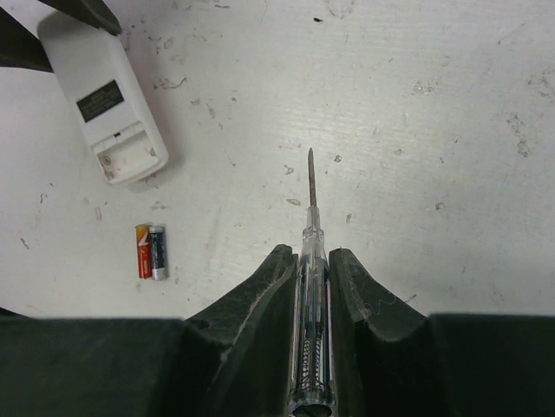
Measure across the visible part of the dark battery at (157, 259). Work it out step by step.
Real span ≈ 4.4 cm
Opposite edges: (156, 225), (159, 280)
Span in pixels = √((159 - 156)² + (280 - 225)²) = 55 px
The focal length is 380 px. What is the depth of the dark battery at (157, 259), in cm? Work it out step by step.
Distance = focal length · real span / span in pixels = 380 · 4.4 / 55 = 30.4 cm
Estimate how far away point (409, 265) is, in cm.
26.0
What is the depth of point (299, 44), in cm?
27.9
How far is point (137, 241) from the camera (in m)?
0.299
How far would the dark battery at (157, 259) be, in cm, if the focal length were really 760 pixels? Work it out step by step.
Distance = focal length · real span / span in pixels = 760 · 4.4 / 55 = 60.8 cm
